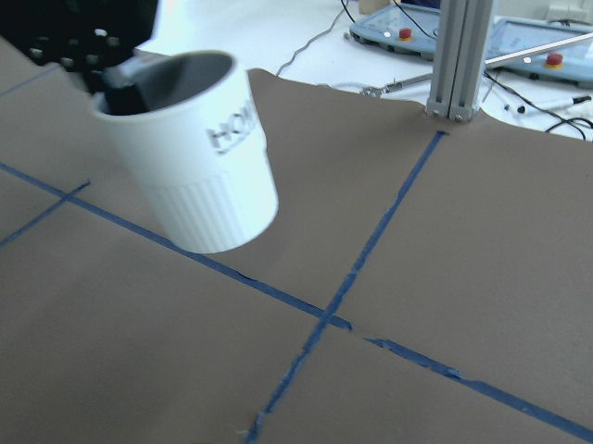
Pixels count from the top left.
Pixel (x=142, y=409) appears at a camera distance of thirty-six centimetres.
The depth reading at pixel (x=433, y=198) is fifty-two centimetres.
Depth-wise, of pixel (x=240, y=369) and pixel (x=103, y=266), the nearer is pixel (x=240, y=369).
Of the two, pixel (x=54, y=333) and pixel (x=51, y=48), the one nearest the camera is pixel (x=51, y=48).
